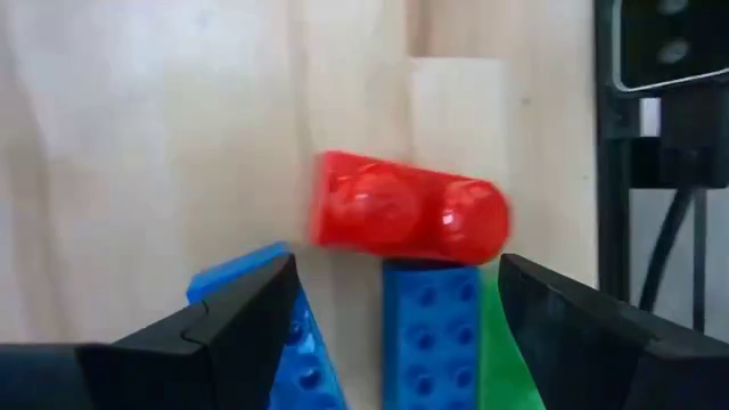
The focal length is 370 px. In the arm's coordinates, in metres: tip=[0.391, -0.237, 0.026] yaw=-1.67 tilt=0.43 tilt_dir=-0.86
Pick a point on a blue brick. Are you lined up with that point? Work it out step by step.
Blue brick: at (431, 330)
Going straight down, the gripper lands at: (368, 255)
Offset right in the image ≈ 0.015 m
Offset up in the image ≈ -0.024 m
Image right, in the arm's axes = (cos(yaw), sin(yaw)) = (cos(-1.67), sin(-1.67)) = (-0.099, -0.995)
Image up, in the arm's axes = (-sin(yaw), cos(yaw)) = (0.995, -0.099)
Move = offset right × image right + offset up × image up = 0.015 × (-0.099, -0.995) + (-0.024) × (0.995, -0.099) = (-0.025, -0.013) m
New position = tip + move = (0.391, -0.237) + (-0.025, -0.013) = (0.366, -0.250) m
Length of the move = √((-0.025)² + (-0.013)²) = 0.028 m
Lined up (within 0.02 m)? 0.028 ≥ 0.02, so no
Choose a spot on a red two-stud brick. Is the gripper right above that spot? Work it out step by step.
Red two-stud brick: at (407, 216)
Going straight down, the gripper lands at: (368, 255)
Offset right in the image ≈ 0.003 m
Offset up in the image ≈ 0.016 m
Image right, in the arm's axes = (cos(yaw), sin(yaw)) = (cos(-1.67), sin(-1.67)) = (-0.099, -0.995)
Image up, in the arm's axes = (-sin(yaw), cos(yaw)) = (0.995, -0.099)
Move = offset right × image right + offset up × image up = 0.003 × (-0.099, -0.995) + 0.016 × (0.995, -0.099) = (0.016, -0.005) m
New position = tip + move = (0.391, -0.237) + (0.016, -0.005) = (0.407, -0.242) m
Length of the move = √(0.016² + (-0.005)²) = 0.017 m
Lined up (within 0.02 m)? 0.017 < 0.02, so yes
